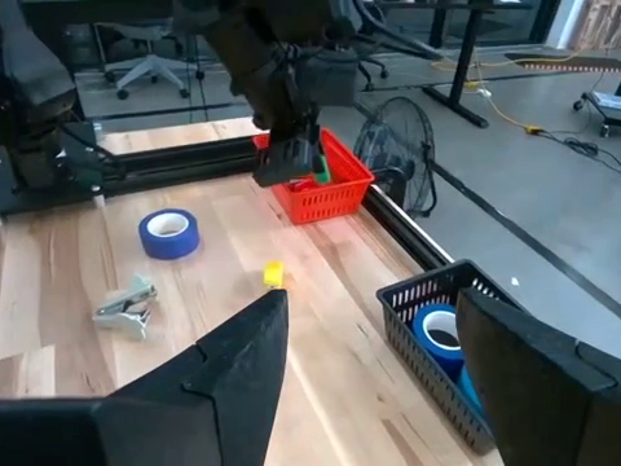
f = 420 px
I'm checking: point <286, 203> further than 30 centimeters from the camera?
yes
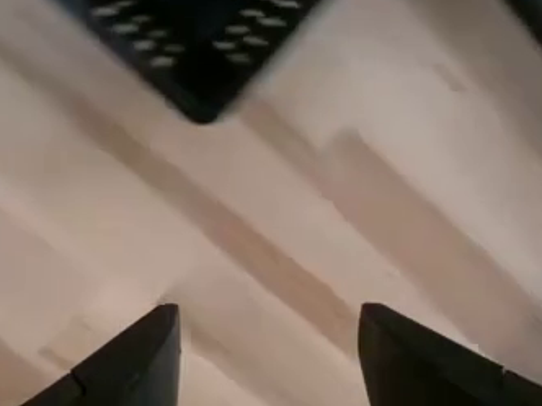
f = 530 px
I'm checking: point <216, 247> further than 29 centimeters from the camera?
no
